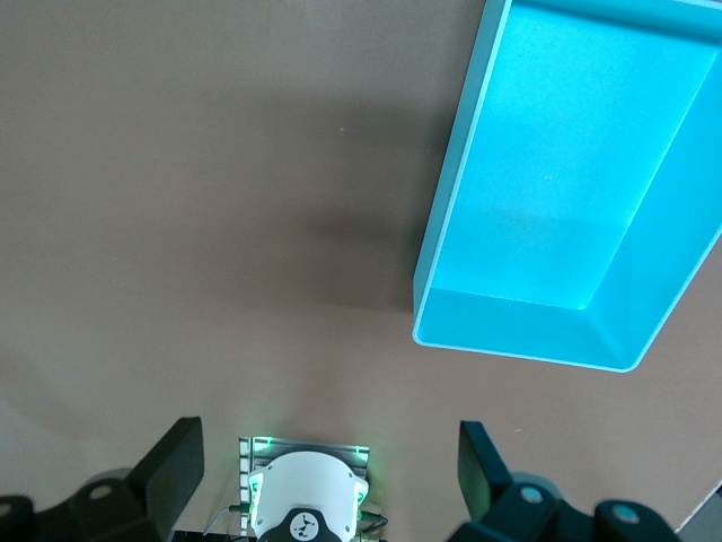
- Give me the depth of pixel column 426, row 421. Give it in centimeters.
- 63.6 cm
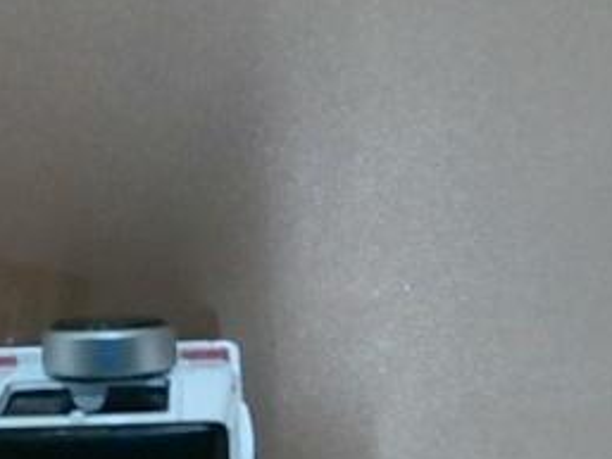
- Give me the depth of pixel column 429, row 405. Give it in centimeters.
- 18.3 cm
